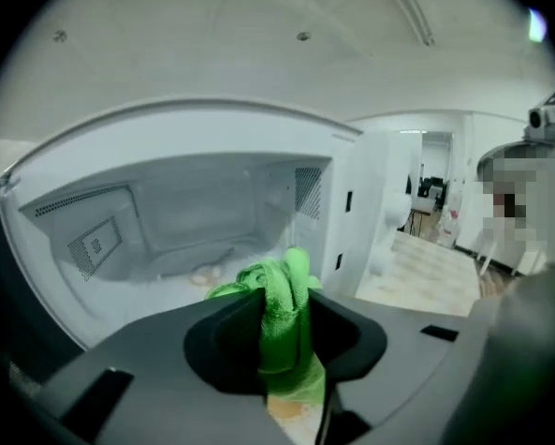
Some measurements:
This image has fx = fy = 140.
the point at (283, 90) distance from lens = 3188 mm.
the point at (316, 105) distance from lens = 2954 mm.
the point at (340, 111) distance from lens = 2615 mm.
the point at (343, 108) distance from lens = 2496 mm.
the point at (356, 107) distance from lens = 2281 mm.
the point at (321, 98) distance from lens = 2761 mm.
